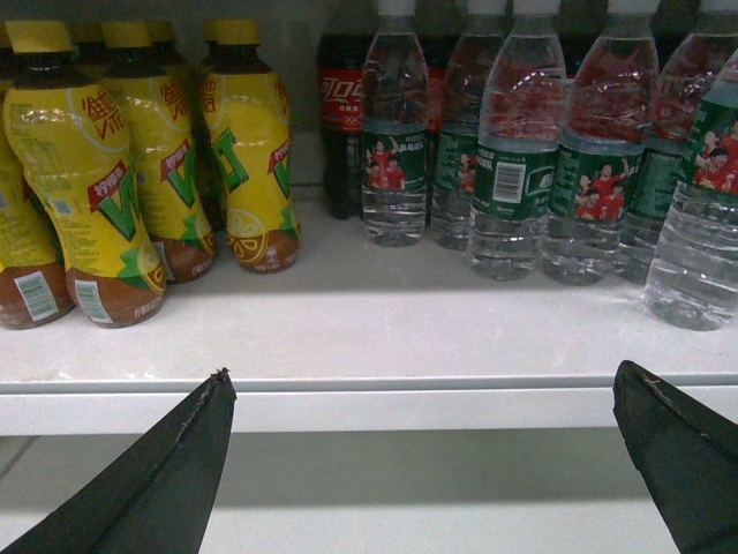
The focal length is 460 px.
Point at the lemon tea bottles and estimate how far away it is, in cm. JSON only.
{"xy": [87, 185], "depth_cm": 29.5}
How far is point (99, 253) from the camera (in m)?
0.321
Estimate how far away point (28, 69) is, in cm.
27.0
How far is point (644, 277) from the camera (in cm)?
39.9
